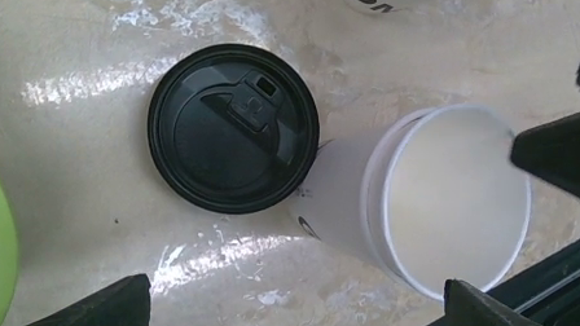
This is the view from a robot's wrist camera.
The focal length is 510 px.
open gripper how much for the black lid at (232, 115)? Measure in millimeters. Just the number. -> 94
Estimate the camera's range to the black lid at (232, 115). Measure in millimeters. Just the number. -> 285
